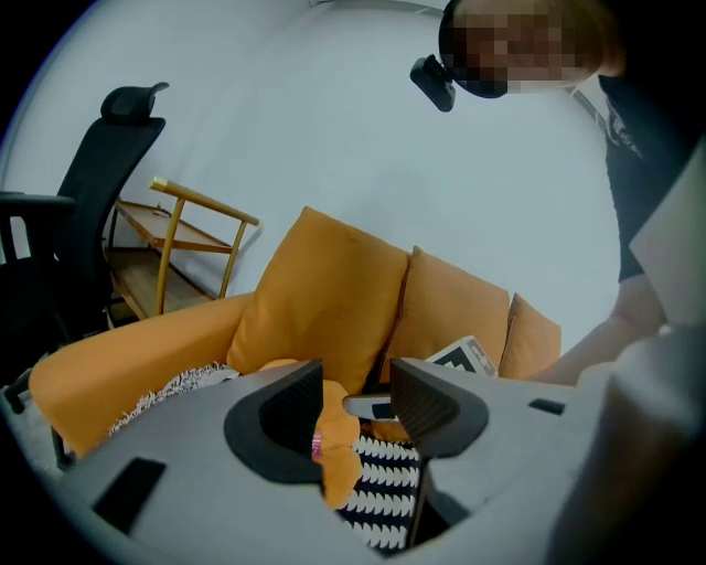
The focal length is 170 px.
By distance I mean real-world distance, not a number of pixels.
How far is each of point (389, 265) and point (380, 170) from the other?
337 millimetres

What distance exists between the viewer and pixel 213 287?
0.58 meters

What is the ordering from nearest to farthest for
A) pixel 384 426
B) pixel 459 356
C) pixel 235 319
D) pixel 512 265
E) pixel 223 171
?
pixel 459 356 < pixel 384 426 < pixel 235 319 < pixel 512 265 < pixel 223 171

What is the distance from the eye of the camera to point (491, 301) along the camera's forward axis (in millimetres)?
392

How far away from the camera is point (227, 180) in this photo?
1.786 ft

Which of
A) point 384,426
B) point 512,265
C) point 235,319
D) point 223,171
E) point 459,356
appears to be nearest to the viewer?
point 459,356

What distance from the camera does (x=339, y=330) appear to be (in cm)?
36.7

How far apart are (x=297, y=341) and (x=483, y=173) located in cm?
80.1

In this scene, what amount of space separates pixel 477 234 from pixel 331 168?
546mm

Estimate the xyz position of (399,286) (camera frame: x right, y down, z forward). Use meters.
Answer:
(0.106, 0.021, 0.405)

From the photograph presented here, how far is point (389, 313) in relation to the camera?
15.31 inches

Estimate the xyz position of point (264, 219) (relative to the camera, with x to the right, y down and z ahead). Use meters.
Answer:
(-0.339, -0.216, 0.545)

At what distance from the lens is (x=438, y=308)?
1.207 feet

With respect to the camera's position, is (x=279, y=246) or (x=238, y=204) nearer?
(x=279, y=246)

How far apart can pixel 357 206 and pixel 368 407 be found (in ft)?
1.70

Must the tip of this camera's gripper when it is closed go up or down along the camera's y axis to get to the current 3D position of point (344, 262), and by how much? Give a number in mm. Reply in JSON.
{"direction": "up", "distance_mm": 93}

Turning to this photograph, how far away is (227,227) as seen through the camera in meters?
0.56

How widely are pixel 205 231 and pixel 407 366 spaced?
891 mm

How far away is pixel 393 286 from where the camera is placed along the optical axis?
402 mm

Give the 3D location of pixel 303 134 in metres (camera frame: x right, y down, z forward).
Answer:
(-0.203, -0.551, 0.502)

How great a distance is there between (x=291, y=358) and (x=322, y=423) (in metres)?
0.15

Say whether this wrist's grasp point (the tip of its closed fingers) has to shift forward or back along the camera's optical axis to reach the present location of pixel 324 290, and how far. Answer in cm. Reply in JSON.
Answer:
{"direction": "forward", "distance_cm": 27.7}

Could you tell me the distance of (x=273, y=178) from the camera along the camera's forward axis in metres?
0.53

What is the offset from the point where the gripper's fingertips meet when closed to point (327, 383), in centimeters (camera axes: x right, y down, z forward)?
(-7.3, 17.6, 21.3)

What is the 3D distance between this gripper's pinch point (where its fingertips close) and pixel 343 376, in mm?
295

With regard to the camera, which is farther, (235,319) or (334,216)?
(334,216)
